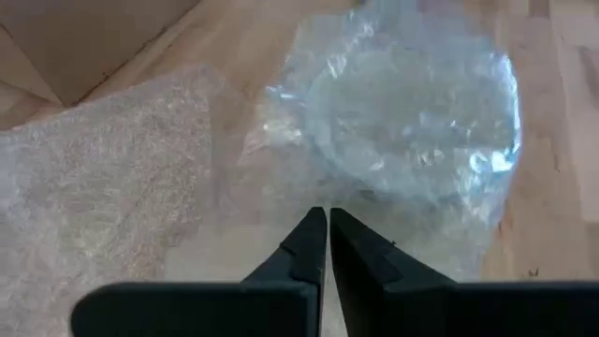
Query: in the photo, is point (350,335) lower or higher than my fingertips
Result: Lower.
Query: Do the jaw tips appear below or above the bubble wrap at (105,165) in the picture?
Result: Below.
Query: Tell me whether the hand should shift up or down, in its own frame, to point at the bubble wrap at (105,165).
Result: Down.
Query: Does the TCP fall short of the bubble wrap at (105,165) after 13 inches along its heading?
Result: No.
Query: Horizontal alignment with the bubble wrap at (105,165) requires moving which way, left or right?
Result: Left.
